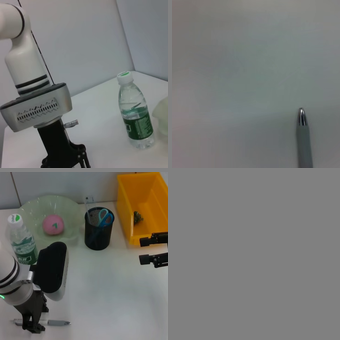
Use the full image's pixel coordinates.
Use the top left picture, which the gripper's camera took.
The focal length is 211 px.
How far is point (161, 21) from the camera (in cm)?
68.1
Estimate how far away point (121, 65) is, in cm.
96.3
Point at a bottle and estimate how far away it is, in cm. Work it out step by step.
Location: (135, 118)
Opposite edges: (123, 71), (145, 148)
Size in the image = sqrt((145 - 123)**2 + (148 - 71)**2) = 80 px
Actual size ~ 18.4 cm
Distance = focal length * actual size / size in the image = 211 * 18.4 / 80 = 48.5 cm
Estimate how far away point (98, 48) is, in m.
0.91
